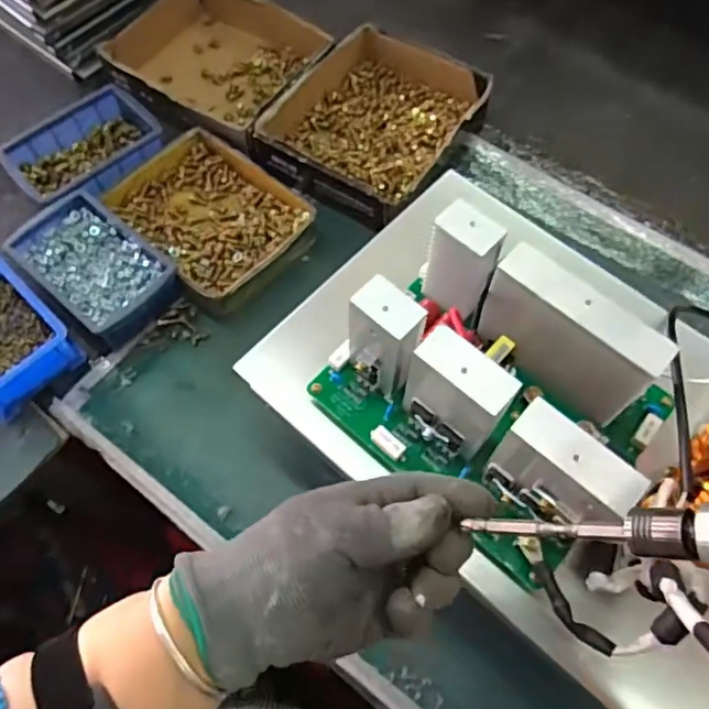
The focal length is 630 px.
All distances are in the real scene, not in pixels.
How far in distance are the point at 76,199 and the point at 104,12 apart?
0.884ft

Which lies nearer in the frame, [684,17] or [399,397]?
[399,397]

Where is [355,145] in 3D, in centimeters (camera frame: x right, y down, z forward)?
(0.1, -22.7, 68.2)

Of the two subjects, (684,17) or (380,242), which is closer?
(380,242)

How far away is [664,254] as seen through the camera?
2.013 ft

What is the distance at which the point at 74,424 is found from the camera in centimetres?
56.1

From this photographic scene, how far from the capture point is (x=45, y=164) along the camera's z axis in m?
0.65

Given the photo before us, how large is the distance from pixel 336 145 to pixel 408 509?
0.49m

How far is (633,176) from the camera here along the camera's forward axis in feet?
2.20

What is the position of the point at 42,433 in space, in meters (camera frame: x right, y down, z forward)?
(-0.277, 0.070, 0.556)

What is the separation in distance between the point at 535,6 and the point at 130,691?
0.98m

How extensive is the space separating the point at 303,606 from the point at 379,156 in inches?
19.97

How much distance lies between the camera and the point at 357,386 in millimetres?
422

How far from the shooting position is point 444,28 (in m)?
0.94

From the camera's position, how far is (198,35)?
2.513ft

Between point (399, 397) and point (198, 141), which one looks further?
point (198, 141)

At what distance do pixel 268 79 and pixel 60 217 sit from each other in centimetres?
29.3

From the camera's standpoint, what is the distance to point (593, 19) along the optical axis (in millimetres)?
914

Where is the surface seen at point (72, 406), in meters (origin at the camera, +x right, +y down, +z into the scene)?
(-0.255, 0.047, 0.567)

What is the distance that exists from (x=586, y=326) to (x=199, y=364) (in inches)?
13.86

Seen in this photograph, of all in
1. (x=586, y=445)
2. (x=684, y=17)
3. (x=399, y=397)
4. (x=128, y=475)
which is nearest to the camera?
(x=586, y=445)

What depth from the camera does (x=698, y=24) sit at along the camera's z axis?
867 millimetres

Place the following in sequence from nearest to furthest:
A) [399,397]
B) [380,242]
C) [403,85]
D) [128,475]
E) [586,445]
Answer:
[586,445]
[399,397]
[380,242]
[128,475]
[403,85]
